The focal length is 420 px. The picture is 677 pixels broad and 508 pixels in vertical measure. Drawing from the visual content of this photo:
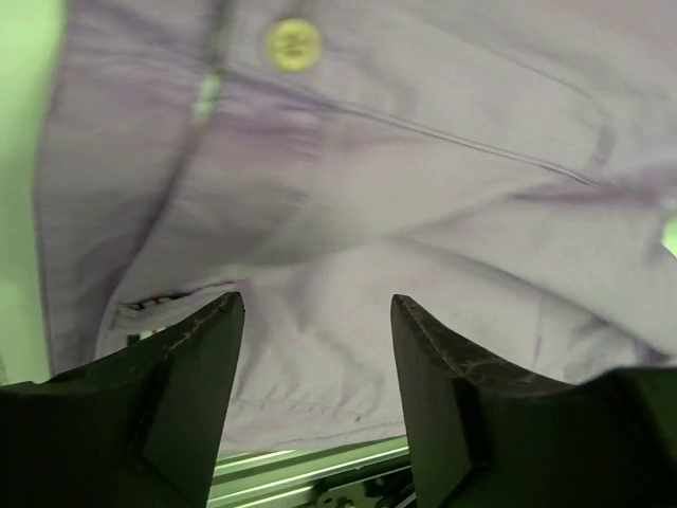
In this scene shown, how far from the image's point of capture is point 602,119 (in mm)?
219

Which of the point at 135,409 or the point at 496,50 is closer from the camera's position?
the point at 135,409

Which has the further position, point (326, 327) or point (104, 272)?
point (326, 327)

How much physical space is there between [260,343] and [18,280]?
0.11 meters

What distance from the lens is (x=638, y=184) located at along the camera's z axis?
255mm

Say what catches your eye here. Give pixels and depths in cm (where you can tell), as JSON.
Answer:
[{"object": "small label", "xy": [154, 331]}, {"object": "button", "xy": [294, 43], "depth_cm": 14.9}]

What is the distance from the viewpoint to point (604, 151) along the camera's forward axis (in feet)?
0.76

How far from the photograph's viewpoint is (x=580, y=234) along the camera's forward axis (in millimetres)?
262

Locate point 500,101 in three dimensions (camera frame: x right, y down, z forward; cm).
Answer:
(7.9, -7.3, 19.1)

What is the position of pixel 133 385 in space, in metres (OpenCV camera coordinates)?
(-0.033, 0.022, 0.070)

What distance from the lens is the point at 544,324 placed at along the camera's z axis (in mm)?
307

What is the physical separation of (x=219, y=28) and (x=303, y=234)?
3.47 inches

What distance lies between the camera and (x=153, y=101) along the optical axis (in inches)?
5.64

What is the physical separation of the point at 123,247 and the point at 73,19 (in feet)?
0.26

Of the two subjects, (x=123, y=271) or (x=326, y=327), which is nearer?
(x=123, y=271)

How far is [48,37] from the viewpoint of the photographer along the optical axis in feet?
0.41

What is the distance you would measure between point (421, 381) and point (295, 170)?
0.11 meters

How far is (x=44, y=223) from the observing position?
5.99 inches
